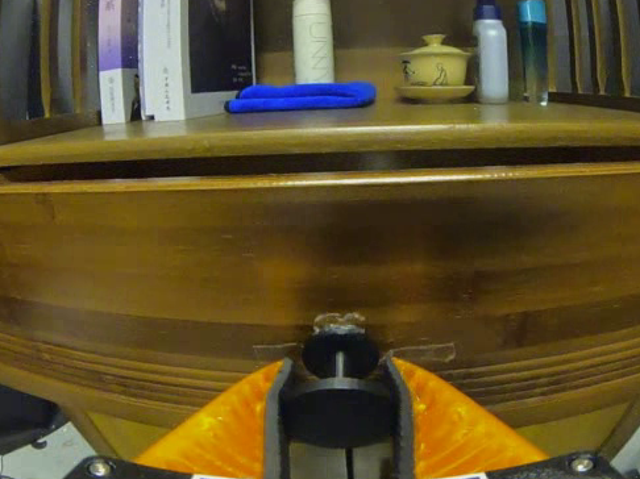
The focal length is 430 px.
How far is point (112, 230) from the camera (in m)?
0.145
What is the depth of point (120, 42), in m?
0.378
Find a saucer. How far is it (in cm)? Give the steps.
Position in the image: (435, 95)
Edges: (399, 94), (470, 94)
Apparent size = 470 - 399 = 71 px
Real size: about 7.5 cm
Distance = focal length * real size / apparent size = 430 * 7.5 / 71 = 45.4 cm
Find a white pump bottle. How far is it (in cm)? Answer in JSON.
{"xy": [311, 9], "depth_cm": 42.6}
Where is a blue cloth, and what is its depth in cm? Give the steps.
Position in the image: (265, 98)
Edges: (233, 99), (375, 93)
Apparent size = sqrt((375 - 233)^2 + (99 - 93)^2) = 142 px
Real size: about 14.1 cm
Distance = focal length * real size / apparent size = 430 * 14.1 / 142 = 42.7 cm
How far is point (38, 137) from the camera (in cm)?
30.0
